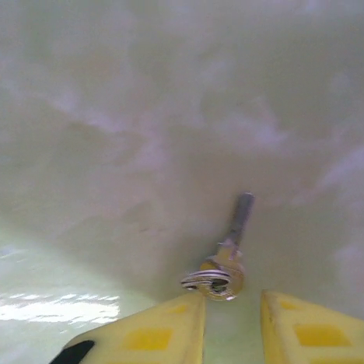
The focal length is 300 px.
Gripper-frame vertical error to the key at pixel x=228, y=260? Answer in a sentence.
Move 1cm up.
